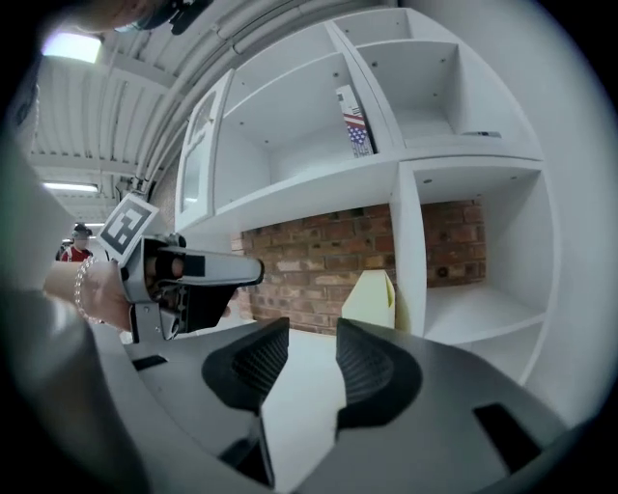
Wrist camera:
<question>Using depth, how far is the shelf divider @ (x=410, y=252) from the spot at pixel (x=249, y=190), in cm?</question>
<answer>46.6 cm</answer>
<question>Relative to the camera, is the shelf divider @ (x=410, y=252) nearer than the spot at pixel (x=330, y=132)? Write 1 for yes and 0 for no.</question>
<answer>1</answer>
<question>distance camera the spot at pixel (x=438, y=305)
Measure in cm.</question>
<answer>23.5 cm</answer>
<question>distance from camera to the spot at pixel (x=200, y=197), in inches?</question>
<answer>12.7 in</answer>
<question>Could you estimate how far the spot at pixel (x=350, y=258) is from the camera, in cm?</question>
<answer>49.1 cm</answer>
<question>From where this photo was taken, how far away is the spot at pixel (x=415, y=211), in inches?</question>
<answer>6.3 in</answer>
